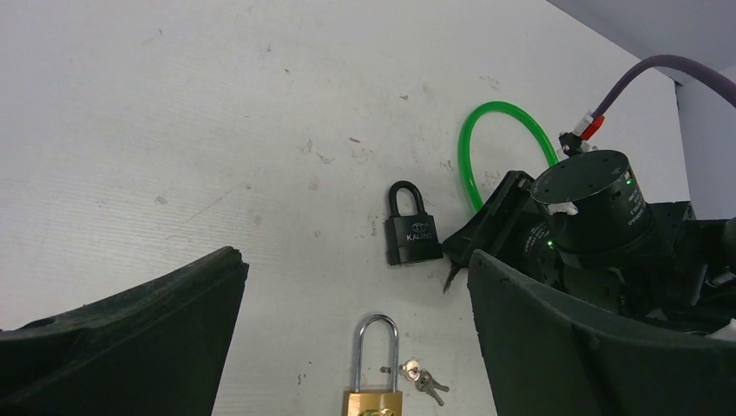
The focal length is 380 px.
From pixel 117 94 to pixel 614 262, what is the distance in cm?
38.6

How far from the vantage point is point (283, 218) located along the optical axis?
1.147 ft

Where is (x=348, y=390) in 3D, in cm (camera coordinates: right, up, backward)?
(-1.6, -16.5, -34.6)

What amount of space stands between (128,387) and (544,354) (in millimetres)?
91

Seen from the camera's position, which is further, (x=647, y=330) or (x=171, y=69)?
(x=171, y=69)

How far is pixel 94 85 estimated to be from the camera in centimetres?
30.0

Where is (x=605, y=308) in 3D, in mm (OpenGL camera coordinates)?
(155, -62, -240)

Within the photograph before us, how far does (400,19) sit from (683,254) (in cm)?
38.9

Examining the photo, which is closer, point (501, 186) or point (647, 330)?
point (647, 330)

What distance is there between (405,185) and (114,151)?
26.8 cm

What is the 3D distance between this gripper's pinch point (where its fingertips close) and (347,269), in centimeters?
22.3

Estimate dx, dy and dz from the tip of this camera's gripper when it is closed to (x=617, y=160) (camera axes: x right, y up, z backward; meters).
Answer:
(0.151, 0.047, -0.067)

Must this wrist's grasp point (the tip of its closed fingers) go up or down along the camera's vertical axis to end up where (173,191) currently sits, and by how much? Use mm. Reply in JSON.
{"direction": "up", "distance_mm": 35}

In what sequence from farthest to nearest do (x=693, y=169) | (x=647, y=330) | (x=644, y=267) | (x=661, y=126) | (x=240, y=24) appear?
(x=693, y=169) > (x=661, y=126) > (x=240, y=24) > (x=644, y=267) > (x=647, y=330)

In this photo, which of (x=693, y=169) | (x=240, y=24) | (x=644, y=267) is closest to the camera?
(x=644, y=267)

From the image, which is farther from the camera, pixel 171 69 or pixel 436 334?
pixel 436 334

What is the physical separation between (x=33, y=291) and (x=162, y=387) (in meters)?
0.248

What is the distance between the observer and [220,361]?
0.416 feet

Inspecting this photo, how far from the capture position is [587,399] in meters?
0.067

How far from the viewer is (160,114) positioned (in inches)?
12.51

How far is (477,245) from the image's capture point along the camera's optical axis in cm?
35.0

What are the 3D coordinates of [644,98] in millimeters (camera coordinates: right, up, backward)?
(533, 219, -710)

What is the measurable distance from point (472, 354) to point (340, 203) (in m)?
0.224

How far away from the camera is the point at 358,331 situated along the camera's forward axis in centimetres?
36.2

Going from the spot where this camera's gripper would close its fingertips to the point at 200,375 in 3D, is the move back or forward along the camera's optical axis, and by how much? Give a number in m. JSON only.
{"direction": "back", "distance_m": 0.038}

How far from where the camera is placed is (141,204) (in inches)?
11.77

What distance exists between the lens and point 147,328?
85 millimetres
